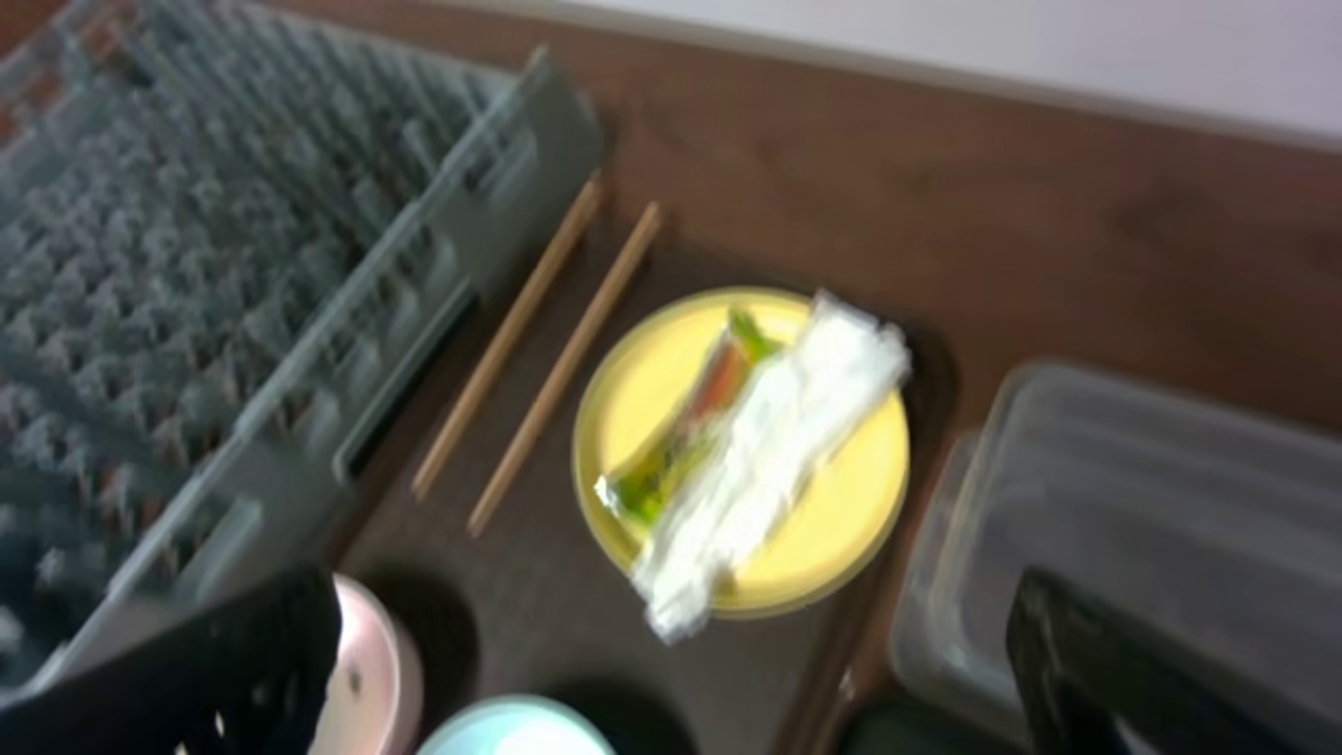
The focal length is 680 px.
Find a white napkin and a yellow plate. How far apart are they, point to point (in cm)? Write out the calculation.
White napkin: pixel (823, 384), depth ≈ 37.0 cm
Yellow plate: pixel (831, 533), depth ≈ 35.9 cm
Difference across the image ≈ 7.8 cm
Depth difference = 37.0 - 35.9 = 1.1 cm
Distance = sqrt(difference across the image^2 + depth difference^2) = sqrt(7.8^2 + 1.1^2) = 7.9 cm
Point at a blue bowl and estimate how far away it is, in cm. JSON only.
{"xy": [518, 724], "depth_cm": 32.5}
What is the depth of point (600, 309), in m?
0.452
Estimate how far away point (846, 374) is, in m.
0.365
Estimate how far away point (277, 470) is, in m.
0.381
